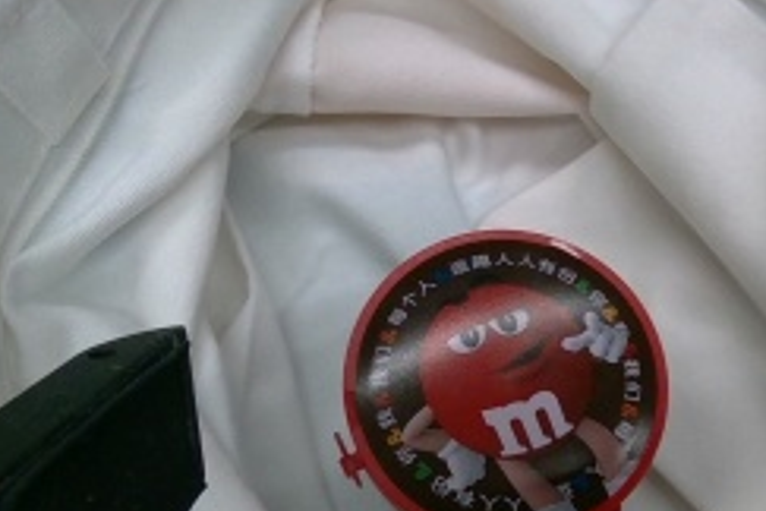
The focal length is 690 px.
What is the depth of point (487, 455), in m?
0.129
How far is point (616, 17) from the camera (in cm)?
20.6
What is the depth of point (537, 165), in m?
0.237
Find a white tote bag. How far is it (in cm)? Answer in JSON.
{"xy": [215, 137], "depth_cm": 18.4}
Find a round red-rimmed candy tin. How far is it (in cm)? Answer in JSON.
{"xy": [509, 373], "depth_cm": 13.3}
